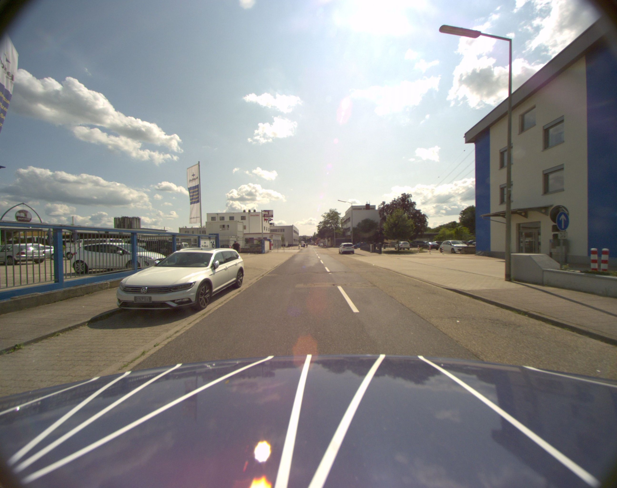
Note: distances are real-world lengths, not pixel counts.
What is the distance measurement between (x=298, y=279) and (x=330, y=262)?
7.10 meters

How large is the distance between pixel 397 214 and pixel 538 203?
1436 centimetres

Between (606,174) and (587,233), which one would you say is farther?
(587,233)

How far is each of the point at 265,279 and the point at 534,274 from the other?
33.5 feet

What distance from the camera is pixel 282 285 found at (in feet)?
29.4

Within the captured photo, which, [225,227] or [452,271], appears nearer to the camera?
[452,271]

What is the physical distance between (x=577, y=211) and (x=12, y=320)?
23.9 meters

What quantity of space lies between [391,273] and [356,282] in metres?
3.11

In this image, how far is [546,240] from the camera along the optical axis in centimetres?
1472

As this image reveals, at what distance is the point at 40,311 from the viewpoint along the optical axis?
516cm

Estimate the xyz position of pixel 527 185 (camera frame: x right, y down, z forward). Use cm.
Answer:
(1613, -454, 1607)

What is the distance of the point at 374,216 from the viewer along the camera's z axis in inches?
2821

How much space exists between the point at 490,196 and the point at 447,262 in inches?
418

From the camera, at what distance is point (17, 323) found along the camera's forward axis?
447 centimetres

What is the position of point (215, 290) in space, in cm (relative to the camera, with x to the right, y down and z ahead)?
(-265, 122, 608)

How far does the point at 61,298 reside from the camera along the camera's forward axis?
560 centimetres

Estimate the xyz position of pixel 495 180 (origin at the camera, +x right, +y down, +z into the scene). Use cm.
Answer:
(1643, -587, 1922)

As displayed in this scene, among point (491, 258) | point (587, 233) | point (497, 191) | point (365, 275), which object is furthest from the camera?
point (497, 191)

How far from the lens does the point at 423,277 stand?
31.6 ft

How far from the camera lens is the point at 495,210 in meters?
19.3

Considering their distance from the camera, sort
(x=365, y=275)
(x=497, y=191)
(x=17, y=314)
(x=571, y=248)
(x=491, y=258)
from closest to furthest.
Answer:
(x=17, y=314), (x=365, y=275), (x=571, y=248), (x=491, y=258), (x=497, y=191)

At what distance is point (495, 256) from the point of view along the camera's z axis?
1806 centimetres

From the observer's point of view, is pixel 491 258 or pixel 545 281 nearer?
pixel 545 281
